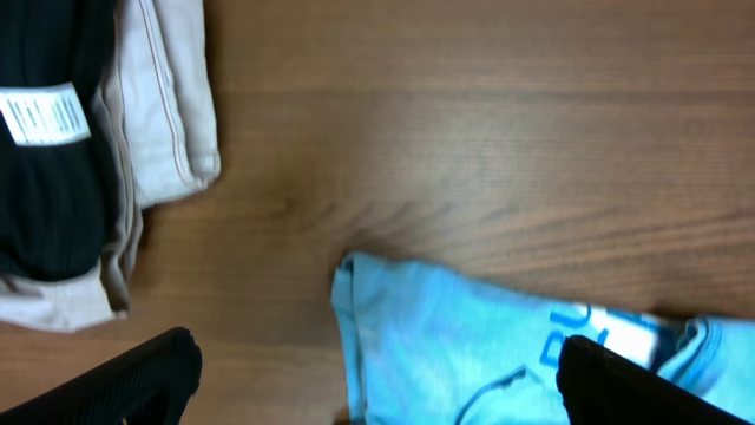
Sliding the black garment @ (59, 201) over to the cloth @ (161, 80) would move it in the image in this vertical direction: up.
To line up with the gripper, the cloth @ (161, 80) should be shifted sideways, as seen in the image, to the right.
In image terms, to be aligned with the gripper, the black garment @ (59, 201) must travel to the right.
